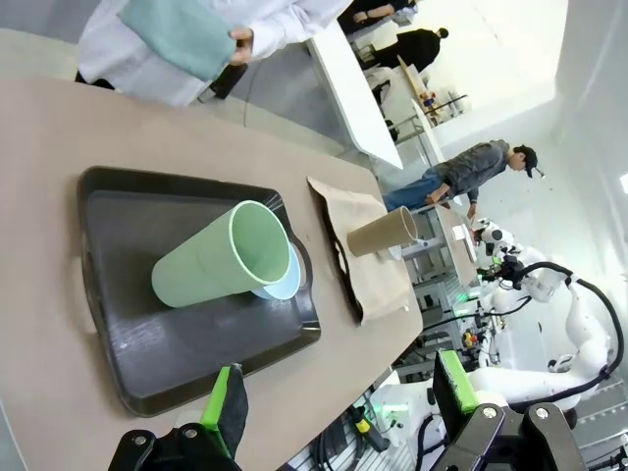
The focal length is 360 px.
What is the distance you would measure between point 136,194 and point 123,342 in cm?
19.1

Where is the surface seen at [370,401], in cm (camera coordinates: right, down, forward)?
(17.3, 49.4, 101.2)

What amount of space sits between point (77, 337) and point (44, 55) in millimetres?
1593

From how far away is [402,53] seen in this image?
161.85 inches

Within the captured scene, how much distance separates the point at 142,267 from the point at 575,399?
106.0 cm

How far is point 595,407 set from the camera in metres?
2.673

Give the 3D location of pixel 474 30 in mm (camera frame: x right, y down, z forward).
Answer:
(2050, -2680, 3686)

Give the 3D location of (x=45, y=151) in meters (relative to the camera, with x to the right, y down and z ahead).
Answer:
(-0.312, -0.104, 0.322)

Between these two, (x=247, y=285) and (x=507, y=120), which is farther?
(x=507, y=120)

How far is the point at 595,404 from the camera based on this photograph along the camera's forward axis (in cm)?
268.5

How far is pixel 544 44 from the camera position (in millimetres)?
3158

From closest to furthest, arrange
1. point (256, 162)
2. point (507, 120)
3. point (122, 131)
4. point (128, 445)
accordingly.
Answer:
point (128, 445), point (122, 131), point (256, 162), point (507, 120)

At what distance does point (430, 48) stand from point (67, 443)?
16.046ft

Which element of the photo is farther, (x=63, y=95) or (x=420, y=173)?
(x=420, y=173)

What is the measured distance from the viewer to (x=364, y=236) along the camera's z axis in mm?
848

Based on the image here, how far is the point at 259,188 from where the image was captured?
615mm

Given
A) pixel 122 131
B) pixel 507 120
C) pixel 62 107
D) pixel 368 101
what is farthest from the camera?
pixel 507 120

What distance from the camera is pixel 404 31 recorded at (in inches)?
166.30

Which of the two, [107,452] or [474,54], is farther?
[474,54]

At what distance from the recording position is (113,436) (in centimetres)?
29.1

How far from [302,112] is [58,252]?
113.82 inches

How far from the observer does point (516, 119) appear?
11.466 ft

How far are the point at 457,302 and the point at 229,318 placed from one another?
8.027 ft
